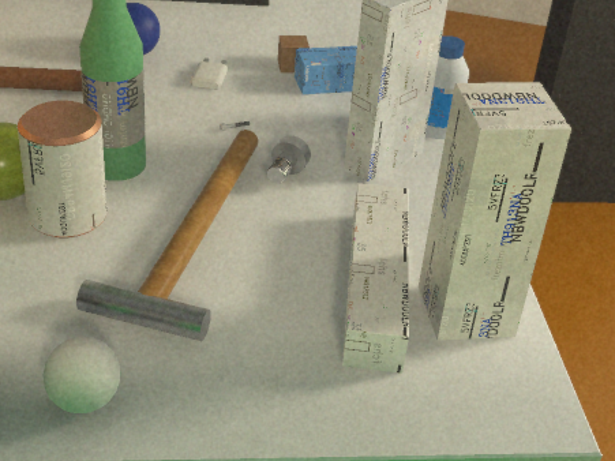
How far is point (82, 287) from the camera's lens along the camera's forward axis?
80.0 centimetres

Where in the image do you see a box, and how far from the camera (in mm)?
(394, 74), 933 mm

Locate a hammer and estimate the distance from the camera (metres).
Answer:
(173, 261), 0.838 metres

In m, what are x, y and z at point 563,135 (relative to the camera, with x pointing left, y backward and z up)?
(-0.188, -0.703, 0.070)

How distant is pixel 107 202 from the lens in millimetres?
937

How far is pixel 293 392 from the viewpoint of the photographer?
762mm

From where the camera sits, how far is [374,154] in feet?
3.212

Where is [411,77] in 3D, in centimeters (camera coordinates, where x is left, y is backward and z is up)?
(-10.4, -95.7, 15.5)

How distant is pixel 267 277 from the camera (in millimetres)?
867

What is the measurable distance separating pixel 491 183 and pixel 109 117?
39.3cm

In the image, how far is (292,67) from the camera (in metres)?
1.167

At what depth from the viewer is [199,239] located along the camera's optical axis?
87.8cm

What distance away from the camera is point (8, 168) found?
0.884 m

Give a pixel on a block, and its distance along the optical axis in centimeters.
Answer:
(289, 51), 115.2 centimeters
